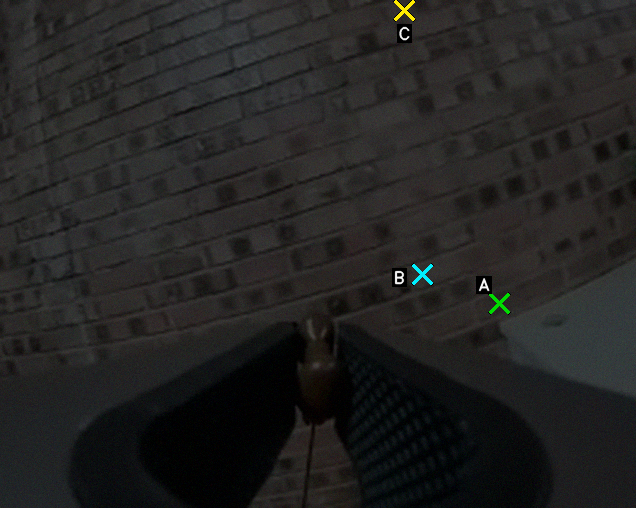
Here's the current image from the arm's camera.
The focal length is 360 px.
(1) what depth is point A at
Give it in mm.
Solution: 808
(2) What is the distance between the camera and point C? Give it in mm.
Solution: 706
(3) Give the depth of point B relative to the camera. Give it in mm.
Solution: 806
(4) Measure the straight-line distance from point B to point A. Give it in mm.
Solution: 197
